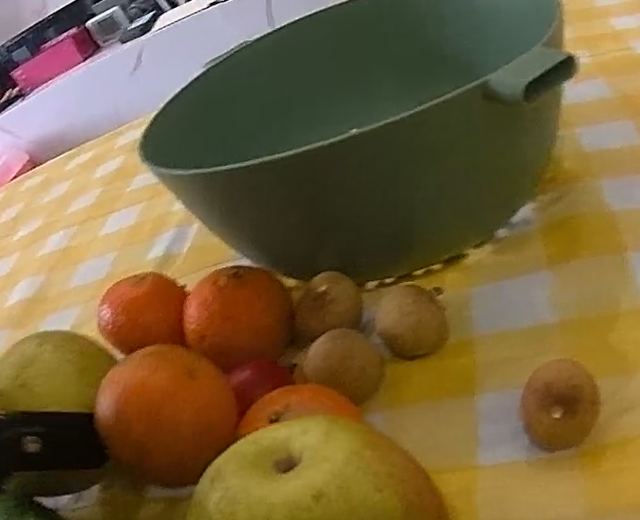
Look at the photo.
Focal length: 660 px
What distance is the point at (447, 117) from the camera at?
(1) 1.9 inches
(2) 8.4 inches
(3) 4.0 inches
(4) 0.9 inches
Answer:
2
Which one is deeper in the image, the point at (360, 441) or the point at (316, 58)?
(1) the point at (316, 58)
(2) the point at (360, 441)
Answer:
1
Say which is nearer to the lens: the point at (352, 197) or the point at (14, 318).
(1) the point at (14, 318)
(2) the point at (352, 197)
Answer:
2
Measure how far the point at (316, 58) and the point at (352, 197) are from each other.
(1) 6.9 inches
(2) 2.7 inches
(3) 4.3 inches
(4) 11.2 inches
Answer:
1
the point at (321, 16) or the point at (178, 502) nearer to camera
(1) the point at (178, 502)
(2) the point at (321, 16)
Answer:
1
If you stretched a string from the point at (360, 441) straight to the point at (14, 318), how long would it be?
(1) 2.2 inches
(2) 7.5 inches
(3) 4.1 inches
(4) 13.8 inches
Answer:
4
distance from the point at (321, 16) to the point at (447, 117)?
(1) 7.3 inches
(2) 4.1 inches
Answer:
1
